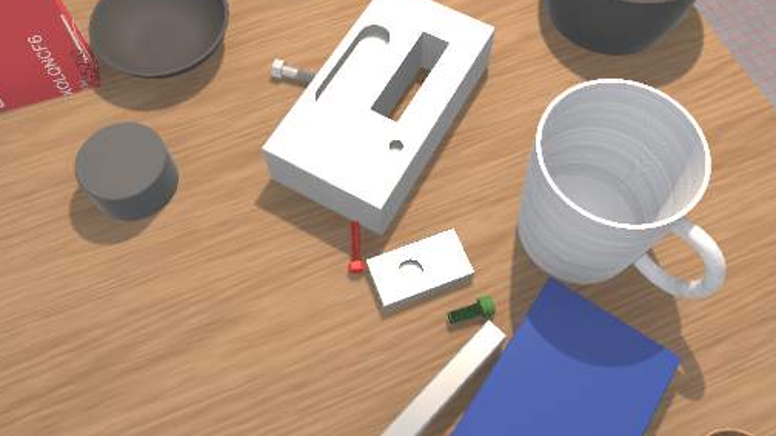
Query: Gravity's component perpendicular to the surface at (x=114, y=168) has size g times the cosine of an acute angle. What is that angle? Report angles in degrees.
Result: roughly 0 degrees
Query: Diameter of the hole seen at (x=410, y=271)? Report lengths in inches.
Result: roughly 0.6 inches
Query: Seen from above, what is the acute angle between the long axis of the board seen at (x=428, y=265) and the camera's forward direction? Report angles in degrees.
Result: roughly 70 degrees
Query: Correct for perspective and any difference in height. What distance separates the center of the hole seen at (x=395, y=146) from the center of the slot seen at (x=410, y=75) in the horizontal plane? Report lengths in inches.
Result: roughly 2.2 inches
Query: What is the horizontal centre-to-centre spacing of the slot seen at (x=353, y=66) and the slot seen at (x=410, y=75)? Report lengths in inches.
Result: roughly 1.6 inches
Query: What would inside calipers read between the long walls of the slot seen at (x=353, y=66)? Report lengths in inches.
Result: roughly 0.9 inches
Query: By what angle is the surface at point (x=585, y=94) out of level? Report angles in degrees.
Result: roughly 88 degrees
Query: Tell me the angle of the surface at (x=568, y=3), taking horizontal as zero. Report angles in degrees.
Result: roughly 85 degrees
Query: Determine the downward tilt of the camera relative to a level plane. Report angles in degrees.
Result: roughly 65 degrees
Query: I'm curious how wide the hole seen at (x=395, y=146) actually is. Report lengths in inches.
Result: roughly 0.4 inches
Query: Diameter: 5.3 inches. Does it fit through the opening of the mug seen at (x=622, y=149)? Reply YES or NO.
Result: NO
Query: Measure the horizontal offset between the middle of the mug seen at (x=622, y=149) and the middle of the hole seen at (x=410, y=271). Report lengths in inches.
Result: roughly 4.6 inches
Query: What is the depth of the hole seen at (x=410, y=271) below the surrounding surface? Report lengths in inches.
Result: roughly 0.2 inches
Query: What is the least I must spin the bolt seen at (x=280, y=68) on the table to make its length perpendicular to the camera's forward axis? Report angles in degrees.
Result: roughly 19 degrees
